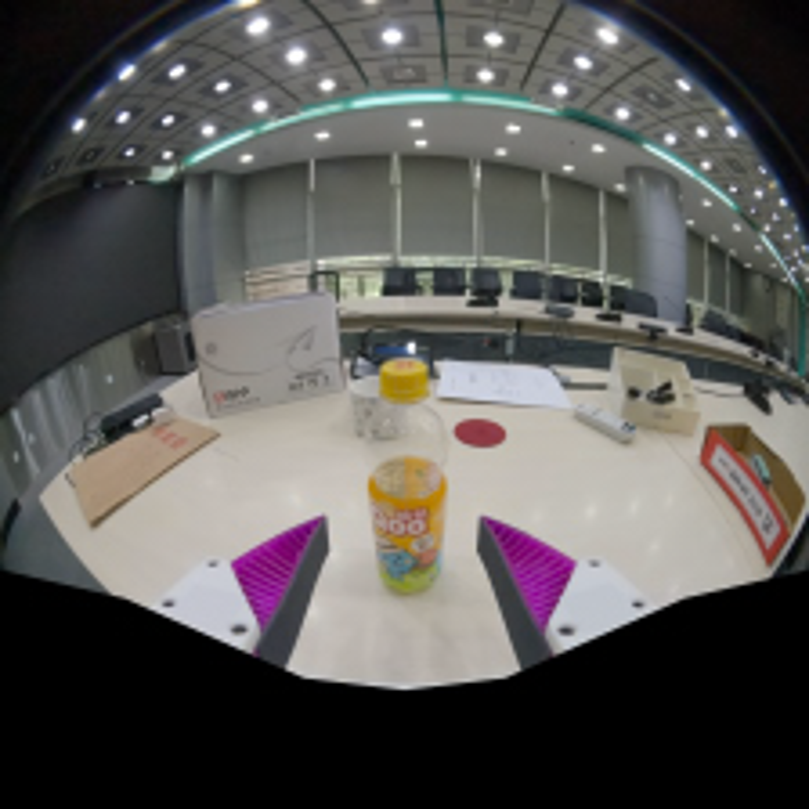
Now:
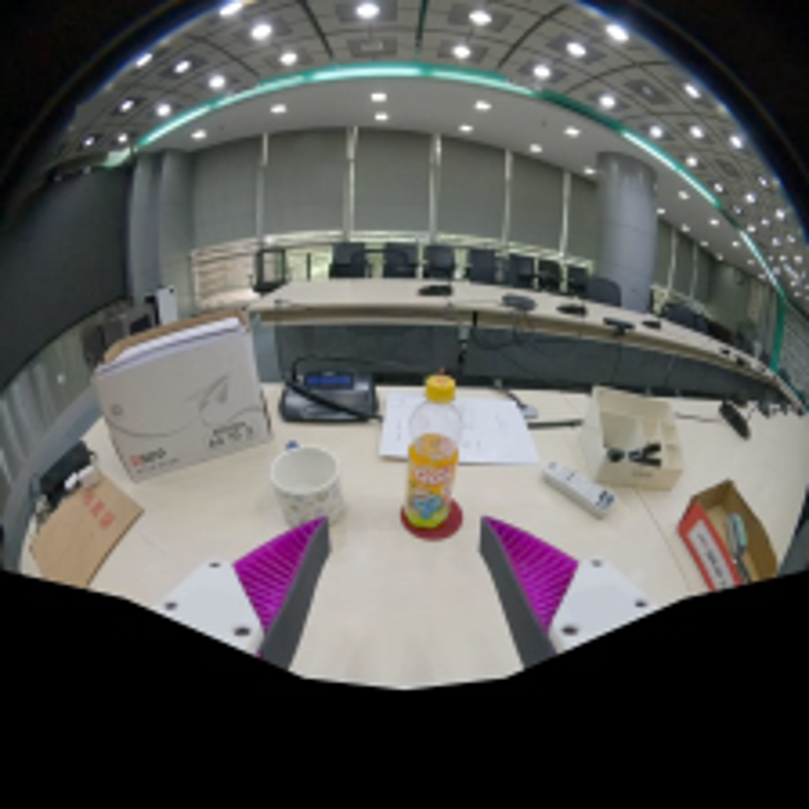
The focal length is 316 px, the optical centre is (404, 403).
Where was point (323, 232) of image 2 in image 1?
[373, 257]
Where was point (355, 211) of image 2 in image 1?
[403, 235]
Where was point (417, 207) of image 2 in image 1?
[462, 231]
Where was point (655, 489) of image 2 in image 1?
[677, 432]
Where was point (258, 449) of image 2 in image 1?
[331, 397]
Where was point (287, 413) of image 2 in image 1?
[356, 372]
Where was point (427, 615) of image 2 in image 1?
[477, 493]
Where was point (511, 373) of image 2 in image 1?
hidden
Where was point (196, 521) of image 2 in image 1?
[274, 438]
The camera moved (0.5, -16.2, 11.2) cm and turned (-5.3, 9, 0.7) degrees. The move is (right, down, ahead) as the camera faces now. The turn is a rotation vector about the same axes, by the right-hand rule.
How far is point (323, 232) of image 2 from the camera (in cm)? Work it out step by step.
Match in image 1: (373, 257)
Lens distortion: too large to triangulate
Estimated depth ≈ 433.8 cm
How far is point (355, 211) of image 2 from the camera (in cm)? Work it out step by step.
Match in image 1: (403, 235)
Lens distortion: too large to triangulate
Estimated depth ≈ 427.2 cm
